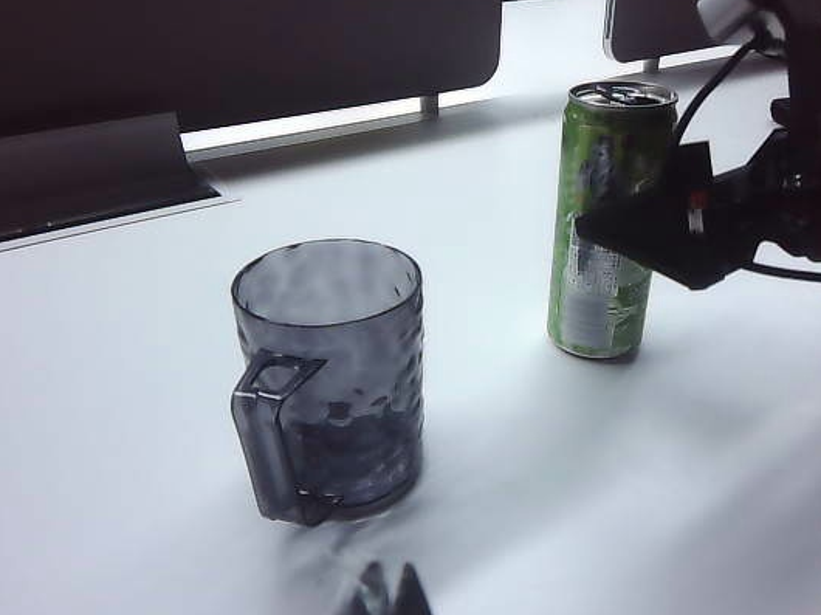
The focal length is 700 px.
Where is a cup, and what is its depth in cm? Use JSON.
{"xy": [327, 380], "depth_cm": 25.6}
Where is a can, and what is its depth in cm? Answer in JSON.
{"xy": [600, 305], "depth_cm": 38.0}
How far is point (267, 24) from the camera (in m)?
0.685
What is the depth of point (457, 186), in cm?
64.8
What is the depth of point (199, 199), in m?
0.617
